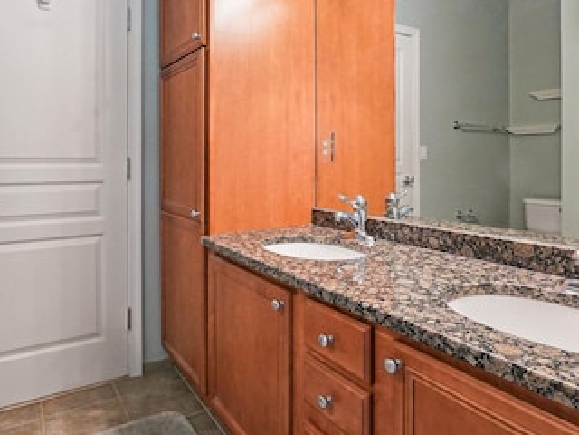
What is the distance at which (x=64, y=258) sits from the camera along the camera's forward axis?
6.68 ft

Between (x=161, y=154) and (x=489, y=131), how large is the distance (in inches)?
61.4

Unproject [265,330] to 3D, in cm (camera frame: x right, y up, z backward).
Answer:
(-7, -32, -133)

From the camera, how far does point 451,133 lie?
142 centimetres

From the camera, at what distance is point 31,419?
1.92 meters

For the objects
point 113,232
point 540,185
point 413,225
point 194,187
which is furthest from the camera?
point 113,232

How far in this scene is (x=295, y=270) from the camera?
45.9 inches

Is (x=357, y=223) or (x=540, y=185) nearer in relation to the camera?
(x=540, y=185)

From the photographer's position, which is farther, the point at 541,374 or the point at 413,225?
the point at 413,225

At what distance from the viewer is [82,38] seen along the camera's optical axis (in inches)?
75.7

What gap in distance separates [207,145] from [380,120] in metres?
0.71

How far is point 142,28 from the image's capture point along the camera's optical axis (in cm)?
205

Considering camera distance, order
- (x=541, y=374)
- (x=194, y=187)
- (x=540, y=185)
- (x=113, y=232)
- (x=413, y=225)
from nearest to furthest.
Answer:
(x=541, y=374), (x=540, y=185), (x=413, y=225), (x=194, y=187), (x=113, y=232)

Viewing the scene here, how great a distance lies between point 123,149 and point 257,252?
3.63ft

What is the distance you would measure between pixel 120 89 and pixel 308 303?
154 centimetres

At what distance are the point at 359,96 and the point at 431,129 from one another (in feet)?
1.28

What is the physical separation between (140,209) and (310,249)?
0.98m

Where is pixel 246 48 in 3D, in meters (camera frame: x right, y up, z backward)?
(-0.18, 0.73, -1.70)

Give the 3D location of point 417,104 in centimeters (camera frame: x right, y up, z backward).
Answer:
(47, 43, -151)

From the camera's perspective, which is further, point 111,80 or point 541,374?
point 111,80

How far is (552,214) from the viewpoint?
1178 mm

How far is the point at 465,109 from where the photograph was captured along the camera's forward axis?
136 cm

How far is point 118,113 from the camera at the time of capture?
206 cm
